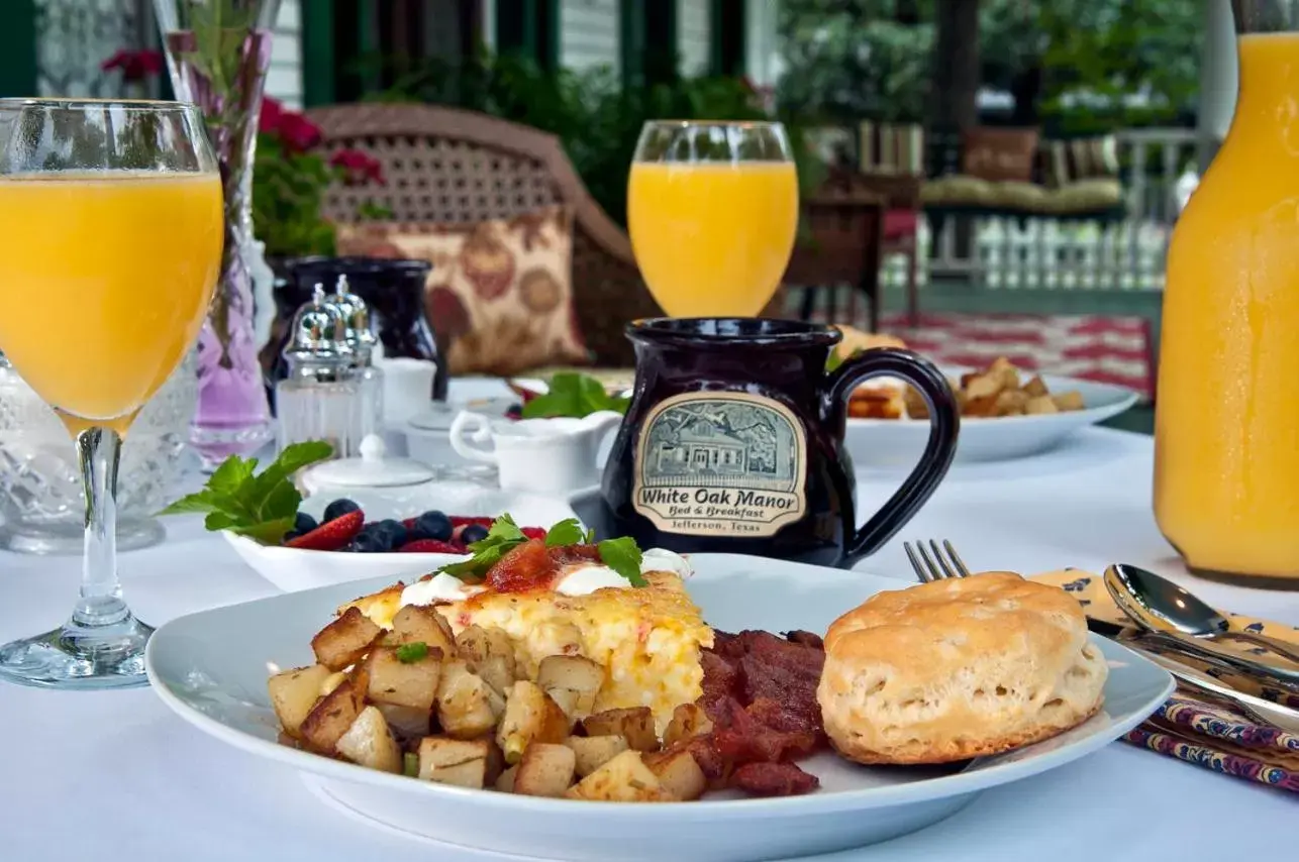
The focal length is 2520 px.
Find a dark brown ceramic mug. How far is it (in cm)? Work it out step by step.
Pixel: (758, 443)
Edge pixels: (617, 438), (955, 448)
Apparent span = √((955 - 617)² + (448 - 438)²) = 338 px
Physical span ≈ 13.9 cm
Distance = focal length × physical span / apparent span = 2520 × 13.9 / 338 = 103.6 cm
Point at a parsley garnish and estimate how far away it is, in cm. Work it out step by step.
Pixel: (555, 539)
Edge pixels: (438, 570), (638, 549)
Apparent span = √((638 - 438)² + (570 - 549)²) = 201 px
Physical span ≈ 7.2 cm
Distance = focal length × physical span / apparent span = 2520 × 7.2 / 201 = 90.3 cm
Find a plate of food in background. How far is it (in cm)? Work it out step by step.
Pixel: (982, 403)
Edge pixels: (850, 411), (1135, 400)
Apparent span = √((1135 - 850)² + (411 - 400)²) = 285 px
Physical span ≈ 15.3 cm
Distance = focal length × physical span / apparent span = 2520 × 15.3 / 285 = 135.3 cm
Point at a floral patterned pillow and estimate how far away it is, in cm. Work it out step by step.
Pixel: (489, 287)
Edge pixels: (340, 225), (585, 347)
Apparent span = √((585 - 340)² + (347 - 225)²) = 274 px
Physical span ≈ 31.0 cm
Distance = focal length × physical span / apparent span = 2520 × 31.0 / 274 = 285.1 cm
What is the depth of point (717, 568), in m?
0.985
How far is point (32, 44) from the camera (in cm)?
283.7
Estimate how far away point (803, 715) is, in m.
0.844
